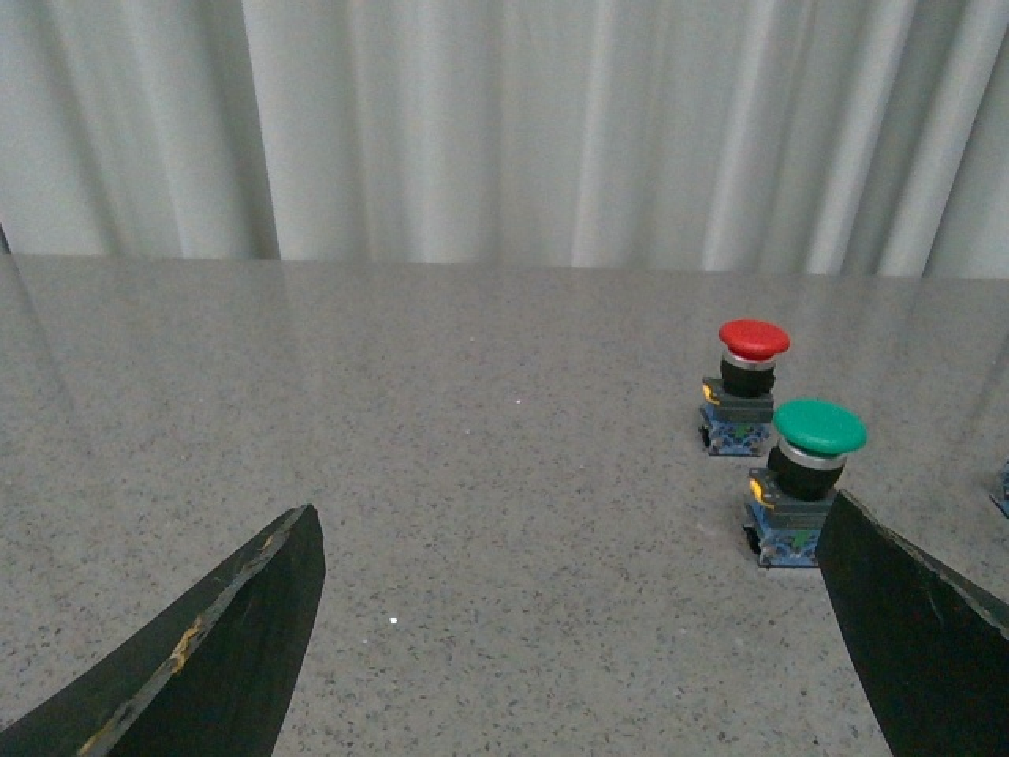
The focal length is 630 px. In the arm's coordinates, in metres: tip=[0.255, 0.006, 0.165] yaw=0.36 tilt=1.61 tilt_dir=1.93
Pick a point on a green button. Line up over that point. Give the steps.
Green button: pixel (804, 489)
Where the gripper would land: below the picture
Offset right in the picture ≈ 0.126 m
Offset up in the picture ≈ 0.143 m
Picture right, in the arm's axes = (cos(yaw), sin(yaw)) = (cos(0.36), sin(0.36)) = (0.936, 0.352)
Picture up, in the arm's axes = (-sin(yaw), cos(yaw)) = (-0.352, 0.936)
Move = offset right · picture right + offset up · picture up = 0.126 · (0.936, 0.352) + 0.143 · (-0.352, 0.936) = (0.068, 0.178) m
Goal = tip + move = (0.255, 0.006) + (0.068, 0.178) = (0.323, 0.184) m
Distance to move = √(0.068² + 0.178²) = 0.191 m
Lined up to begin with (within 0.02 m)? 0.191 ≥ 0.02, so no
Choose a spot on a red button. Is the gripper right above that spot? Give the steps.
Red button: pixel (746, 387)
Where the gripper would land: below the picture
Offset right in the picture ≈ 0.131 m
Offset up in the picture ≈ 0.236 m
Picture right, in the arm's axes = (cos(yaw), sin(yaw)) = (cos(0.36), sin(0.36)) = (0.936, 0.352)
Picture up, in the arm's axes = (-sin(yaw), cos(yaw)) = (-0.352, 0.936)
Move = offset right · picture right + offset up · picture up = 0.131 · (0.936, 0.352) + 0.236 · (-0.352, 0.936) = (0.040, 0.267) m
Goal = tip + move = (0.255, 0.006) + (0.040, 0.267) = (0.295, 0.273) m
Distance to move = √(0.040² + 0.267²) = 0.270 m
Lined up (within 0.02 m)? 0.270 ≥ 0.02, so no
